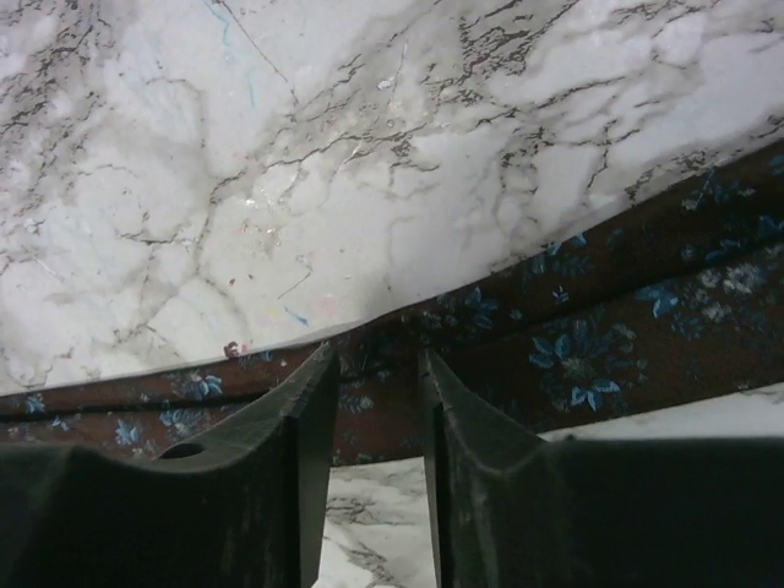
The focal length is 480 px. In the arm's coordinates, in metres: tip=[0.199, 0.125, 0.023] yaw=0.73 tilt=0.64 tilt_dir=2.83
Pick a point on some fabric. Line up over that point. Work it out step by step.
Fabric: at (652, 311)
Where the gripper would land: (392, 343)
Error right in the image ≈ 0.075 m
Error up in the image ≈ 0.020 m
Image right, in the arm's axes = (cos(yaw), sin(yaw)) = (cos(0.73), sin(0.73)) = (0.745, 0.667)
Image up, in the arm's axes = (-sin(yaw), cos(yaw)) = (-0.667, 0.745)
Move = error right × image right + error up × image up = 0.075 × (0.745, 0.667) + 0.020 × (-0.667, 0.745) = (0.043, 0.065) m
New position = tip + move = (0.199, 0.125) + (0.043, 0.065) = (0.242, 0.190) m
Length of the move = √(0.043² + 0.065²) = 0.078 m
Lined up before the move (within 0.02 m)? 0.078 ≥ 0.02, so no
